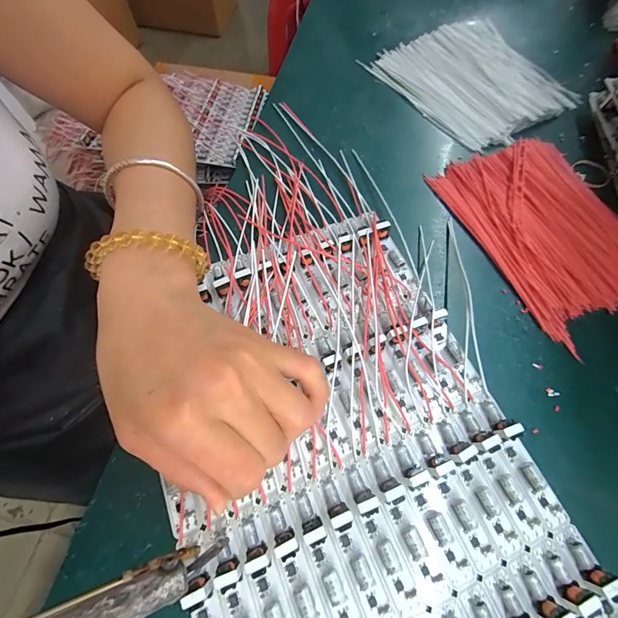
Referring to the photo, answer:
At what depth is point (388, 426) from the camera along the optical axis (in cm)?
19.4

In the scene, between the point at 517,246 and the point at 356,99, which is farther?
the point at 356,99

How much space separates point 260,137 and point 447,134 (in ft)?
0.545

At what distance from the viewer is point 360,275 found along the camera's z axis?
0.224 meters

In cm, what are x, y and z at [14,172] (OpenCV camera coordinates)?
(-18.3, -8.5, 20.4)

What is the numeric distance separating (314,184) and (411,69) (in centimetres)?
17.7

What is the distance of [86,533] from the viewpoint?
17.0 centimetres

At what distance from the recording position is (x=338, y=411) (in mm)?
197

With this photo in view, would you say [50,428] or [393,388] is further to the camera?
[50,428]

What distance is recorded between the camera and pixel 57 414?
0.314m

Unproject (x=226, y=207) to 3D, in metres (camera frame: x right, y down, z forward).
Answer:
(-0.063, -0.078, 0.253)

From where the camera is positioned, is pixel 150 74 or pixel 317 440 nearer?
pixel 317 440

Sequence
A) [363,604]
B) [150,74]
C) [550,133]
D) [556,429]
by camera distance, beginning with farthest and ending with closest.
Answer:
[550,133]
[150,74]
[556,429]
[363,604]

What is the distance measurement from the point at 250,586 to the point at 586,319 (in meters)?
0.259

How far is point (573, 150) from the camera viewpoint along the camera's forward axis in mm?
291

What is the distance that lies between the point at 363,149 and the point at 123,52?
7.70 inches

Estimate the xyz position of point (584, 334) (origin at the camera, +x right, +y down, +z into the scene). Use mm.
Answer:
(184, 17, 220)

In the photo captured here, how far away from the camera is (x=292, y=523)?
173mm

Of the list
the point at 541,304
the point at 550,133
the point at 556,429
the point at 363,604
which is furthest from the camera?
the point at 550,133

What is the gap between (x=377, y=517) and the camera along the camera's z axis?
17.5 centimetres

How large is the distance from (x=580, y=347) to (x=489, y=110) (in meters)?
0.222

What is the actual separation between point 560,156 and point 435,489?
0.288 m

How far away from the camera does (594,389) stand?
8.15 inches
